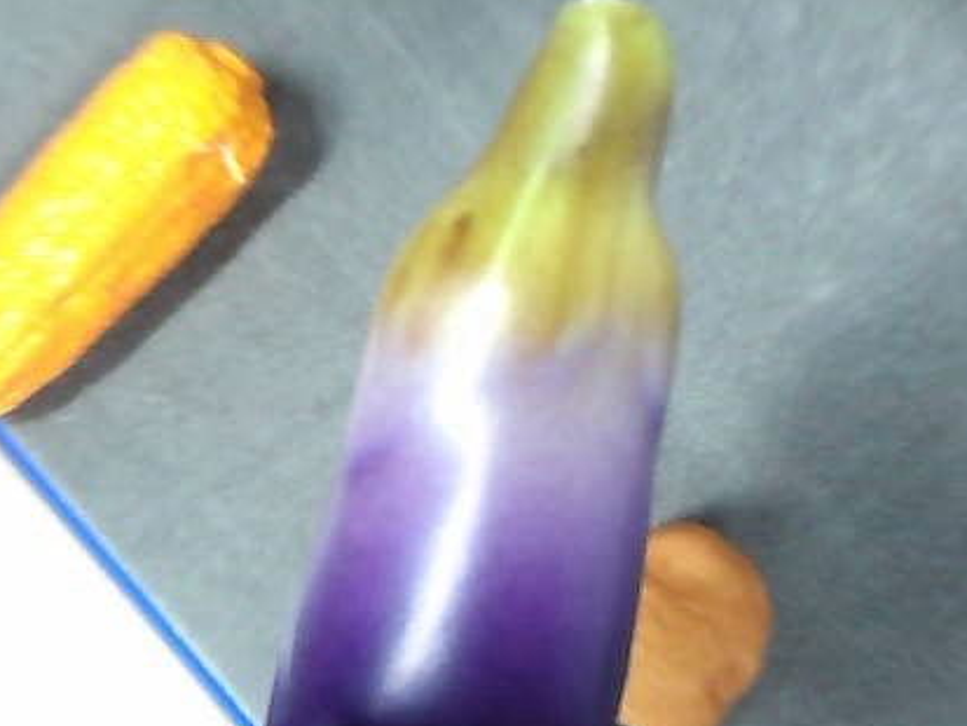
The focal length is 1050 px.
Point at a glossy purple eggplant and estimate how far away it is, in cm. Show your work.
Location: (464, 661)
Edge pixels: (331, 528), (640, 565)
Size in the image = √((640 - 331)² + (565 - 528)²) = 311 px
Physical size ≈ 3.3 cm
Depth = focal length × physical size / size in the image = 1050 × 3.3 / 311 = 11.1 cm
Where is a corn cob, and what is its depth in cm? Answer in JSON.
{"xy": [90, 223], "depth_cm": 28.9}
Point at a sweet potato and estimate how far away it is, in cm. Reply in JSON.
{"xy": [703, 635], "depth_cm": 26.5}
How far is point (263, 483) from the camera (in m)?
0.32
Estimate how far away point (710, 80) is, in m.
0.32
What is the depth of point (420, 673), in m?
0.10
